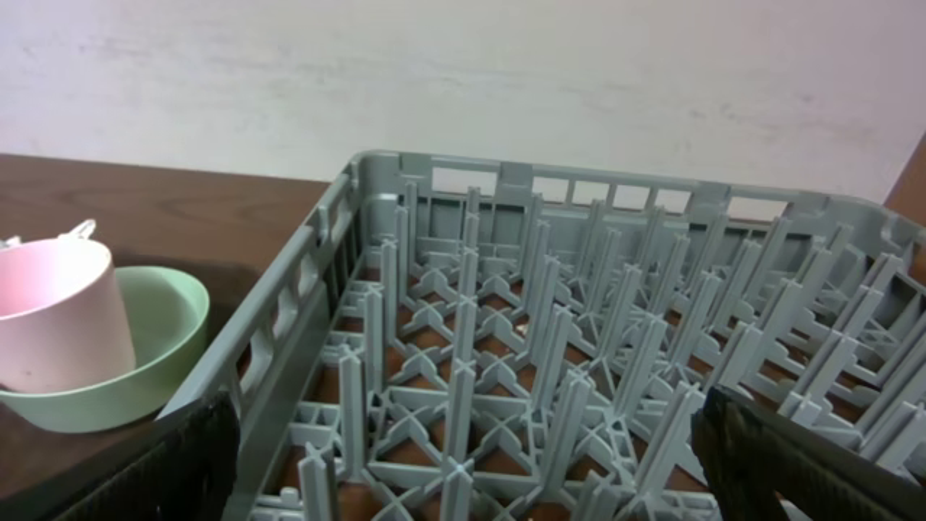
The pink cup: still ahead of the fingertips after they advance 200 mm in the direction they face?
no

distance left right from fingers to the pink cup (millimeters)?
202 mm to the left to line up with the pink cup.

